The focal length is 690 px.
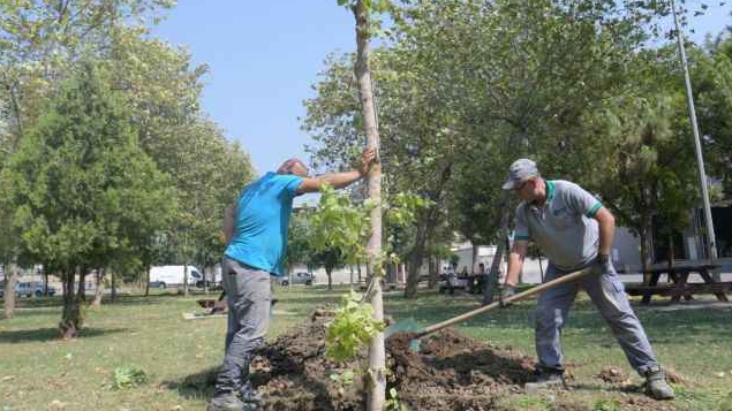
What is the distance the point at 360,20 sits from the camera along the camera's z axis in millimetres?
4997

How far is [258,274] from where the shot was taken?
216 inches

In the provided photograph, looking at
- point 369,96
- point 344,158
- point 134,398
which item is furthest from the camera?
point 344,158

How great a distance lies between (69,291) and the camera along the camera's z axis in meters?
13.4

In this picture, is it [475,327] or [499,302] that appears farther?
[475,327]

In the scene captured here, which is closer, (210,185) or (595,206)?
(595,206)

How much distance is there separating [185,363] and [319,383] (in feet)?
10.9

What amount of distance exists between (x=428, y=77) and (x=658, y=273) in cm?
768

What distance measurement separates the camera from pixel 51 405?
593 cm

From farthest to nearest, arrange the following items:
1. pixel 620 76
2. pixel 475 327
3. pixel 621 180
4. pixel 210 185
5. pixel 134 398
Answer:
pixel 210 185, pixel 621 180, pixel 620 76, pixel 475 327, pixel 134 398

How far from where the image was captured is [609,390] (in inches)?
217

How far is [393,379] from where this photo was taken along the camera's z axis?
534cm

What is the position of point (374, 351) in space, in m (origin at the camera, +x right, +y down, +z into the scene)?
(0.05, 1.01, 4.77)

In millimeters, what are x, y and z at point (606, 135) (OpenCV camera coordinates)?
(7325, -2146, 21088)

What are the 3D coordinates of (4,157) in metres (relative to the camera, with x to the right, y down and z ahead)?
(-11.72, -1.57, 21.80)

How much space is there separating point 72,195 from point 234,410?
29.3 feet

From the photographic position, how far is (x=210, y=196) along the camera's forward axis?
36430mm

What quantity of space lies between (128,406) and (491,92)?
47.5 ft

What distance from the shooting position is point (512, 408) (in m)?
4.82

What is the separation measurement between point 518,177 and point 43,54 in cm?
1958

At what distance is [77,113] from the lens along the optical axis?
13.1m

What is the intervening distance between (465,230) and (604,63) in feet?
68.6
